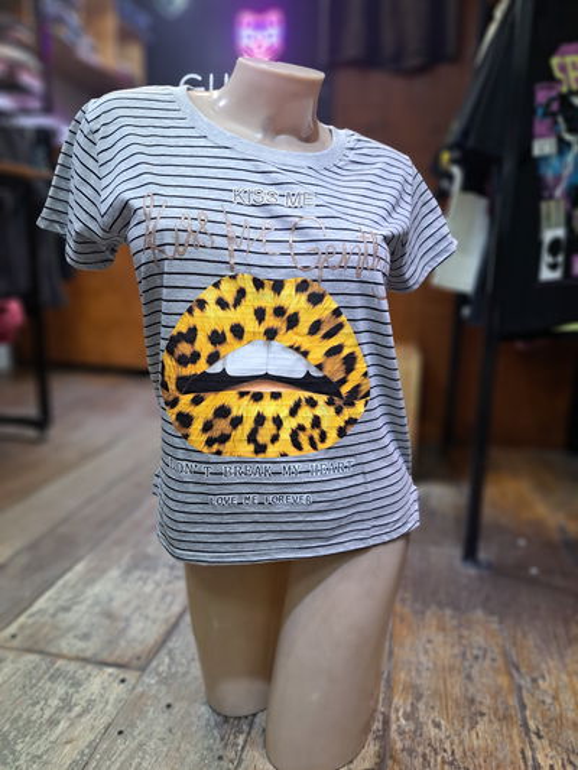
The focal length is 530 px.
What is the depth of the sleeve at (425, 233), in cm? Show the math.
Edges: (416, 169), (389, 290)
Physical span ≈ 18.0 cm
Span in the image = sqrt((416 - 389)^2 + (290 - 169)^2) = 124 px
Depth = focal length * physical span / span in the image = 530 * 18.0 / 124 = 76.9 cm
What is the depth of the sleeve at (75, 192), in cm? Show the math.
Edges: (91, 100), (90, 271)
Physical span ≈ 19.5 cm
Span in the image = sqrt((91 - 90)^2 + (271 - 100)^2) = 171 px
Depth = focal length * physical span / span in the image = 530 * 19.5 / 171 = 60.4 cm
